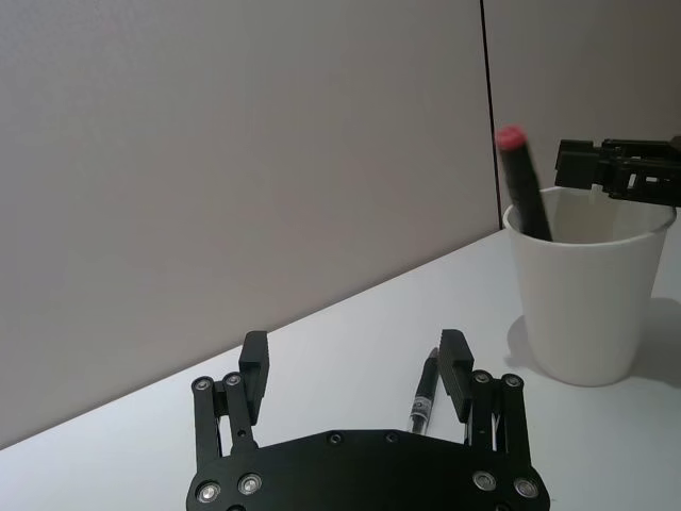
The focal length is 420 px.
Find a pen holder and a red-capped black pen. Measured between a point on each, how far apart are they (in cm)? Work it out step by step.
Pen holder: at (582, 290), depth: about 22.9 cm
Red-capped black pen: at (522, 178), depth: about 23.5 cm
Gap across the image: about 7.0 cm
Depth gap = 23.5 - 22.9 = 0.6 cm
Distance = sqrt(gap across the image^2 + depth gap^2) = sqrt(7.0^2 + 0.6^2) = 7.0 cm
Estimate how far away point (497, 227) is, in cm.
51.3
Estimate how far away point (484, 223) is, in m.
0.503
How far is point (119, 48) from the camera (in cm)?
30.4
